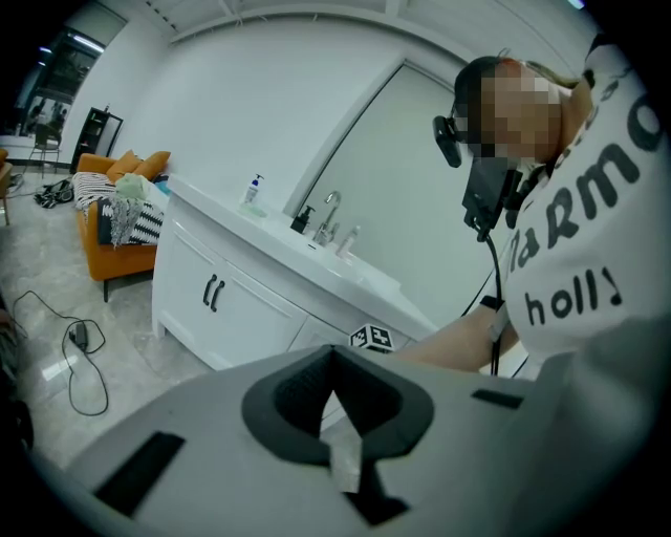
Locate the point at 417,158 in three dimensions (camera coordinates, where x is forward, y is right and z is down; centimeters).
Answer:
(88.2, 57.6, -75.6)

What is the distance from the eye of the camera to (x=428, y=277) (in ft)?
3.46

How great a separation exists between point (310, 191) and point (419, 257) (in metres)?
0.87

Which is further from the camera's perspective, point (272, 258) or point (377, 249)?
point (377, 249)

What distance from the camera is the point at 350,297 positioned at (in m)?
0.37

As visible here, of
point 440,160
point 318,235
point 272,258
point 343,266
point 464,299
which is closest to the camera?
point 272,258

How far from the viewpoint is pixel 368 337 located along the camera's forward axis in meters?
0.32

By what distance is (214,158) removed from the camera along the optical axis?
792 mm

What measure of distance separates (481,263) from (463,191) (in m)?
0.59

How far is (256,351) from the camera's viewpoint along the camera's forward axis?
18.66 inches

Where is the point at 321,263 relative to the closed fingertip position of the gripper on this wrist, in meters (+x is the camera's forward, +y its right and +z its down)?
(0.254, -0.037, -0.065)

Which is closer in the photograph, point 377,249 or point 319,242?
point 319,242

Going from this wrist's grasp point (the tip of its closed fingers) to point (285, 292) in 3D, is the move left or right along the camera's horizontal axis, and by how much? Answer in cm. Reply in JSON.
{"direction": "left", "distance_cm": 14.0}

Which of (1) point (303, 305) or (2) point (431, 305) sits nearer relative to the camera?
(1) point (303, 305)

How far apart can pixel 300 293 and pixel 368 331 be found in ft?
0.66

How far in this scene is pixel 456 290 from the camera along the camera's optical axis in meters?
1.06

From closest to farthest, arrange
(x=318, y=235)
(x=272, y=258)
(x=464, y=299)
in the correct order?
(x=272, y=258) → (x=318, y=235) → (x=464, y=299)

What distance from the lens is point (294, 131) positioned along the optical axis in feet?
2.43

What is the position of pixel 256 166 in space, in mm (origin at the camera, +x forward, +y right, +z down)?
(792, -463, -613)

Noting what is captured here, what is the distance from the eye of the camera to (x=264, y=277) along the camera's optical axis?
41.6cm

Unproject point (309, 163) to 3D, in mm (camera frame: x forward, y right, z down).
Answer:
(776, -133, -587)

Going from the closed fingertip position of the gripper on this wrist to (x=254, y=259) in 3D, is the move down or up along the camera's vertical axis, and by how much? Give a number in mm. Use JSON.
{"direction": "up", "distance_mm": 79}

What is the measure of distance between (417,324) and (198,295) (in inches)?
27.31

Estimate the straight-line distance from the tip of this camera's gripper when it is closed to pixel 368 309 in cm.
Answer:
27.9

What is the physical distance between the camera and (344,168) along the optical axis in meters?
0.93

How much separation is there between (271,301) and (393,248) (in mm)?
863

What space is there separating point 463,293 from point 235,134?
2046 mm
